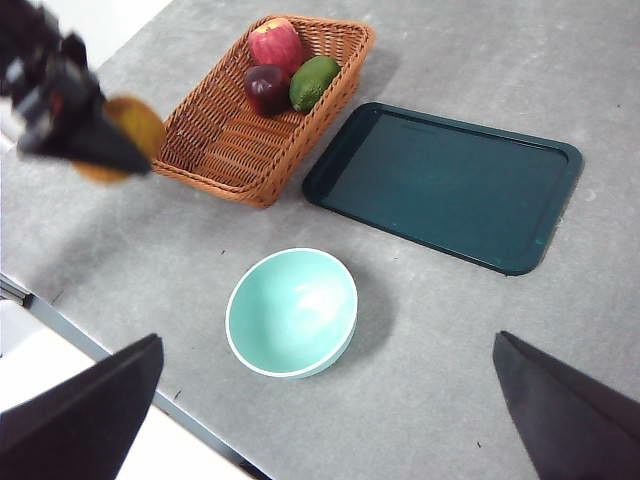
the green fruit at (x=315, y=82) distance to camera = 54.3 cm
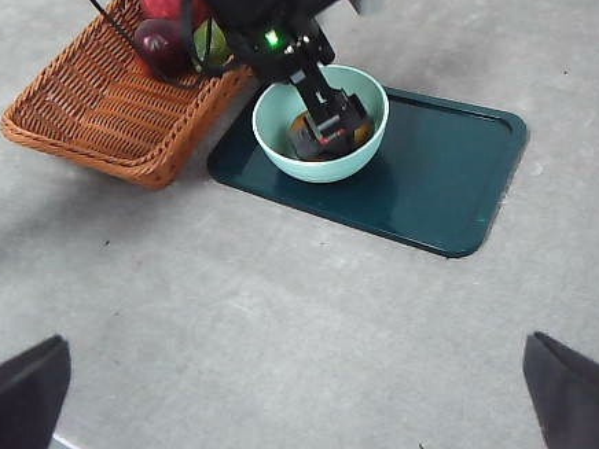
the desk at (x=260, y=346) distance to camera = 48.0 cm
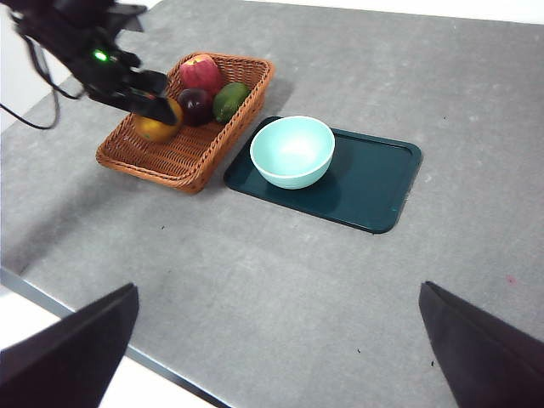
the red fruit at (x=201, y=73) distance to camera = 66.0 cm
